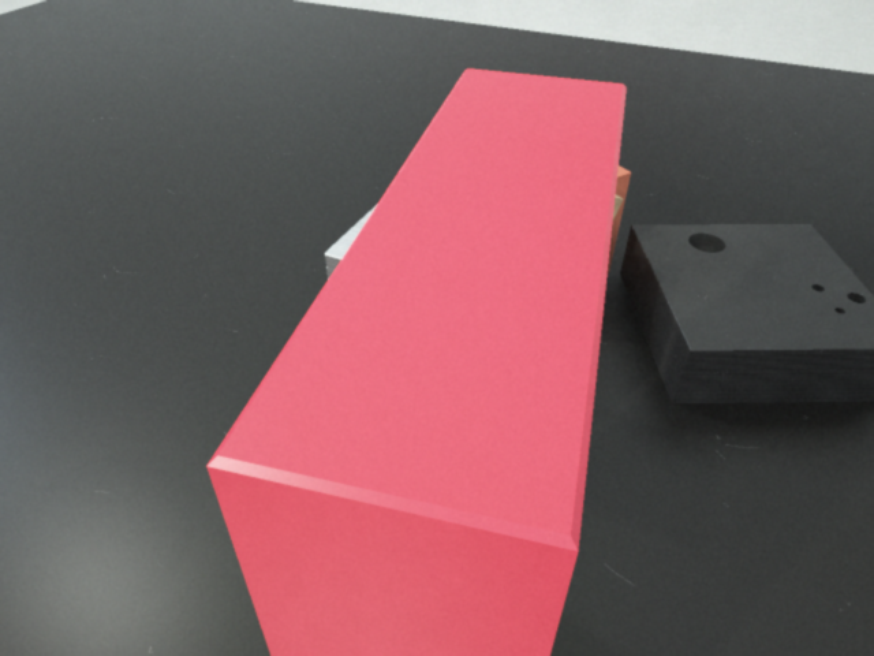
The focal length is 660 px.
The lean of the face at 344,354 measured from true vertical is 90°.
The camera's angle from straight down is 50°.
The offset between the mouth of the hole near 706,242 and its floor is 0.007 m.
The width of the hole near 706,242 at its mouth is 0.021 m.
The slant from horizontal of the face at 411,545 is 90°.
